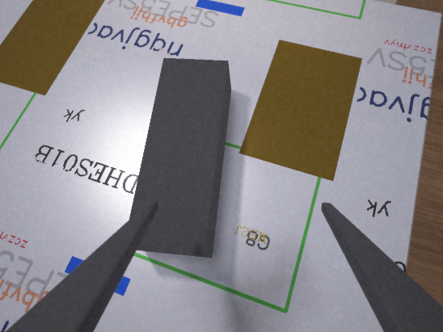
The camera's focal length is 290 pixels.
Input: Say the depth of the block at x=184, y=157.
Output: 225 millimeters
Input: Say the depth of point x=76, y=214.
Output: 265 millimeters
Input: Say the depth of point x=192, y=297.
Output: 234 millimeters
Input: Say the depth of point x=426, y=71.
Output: 277 millimeters
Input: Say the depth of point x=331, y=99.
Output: 277 millimeters
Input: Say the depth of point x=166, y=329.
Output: 228 millimeters
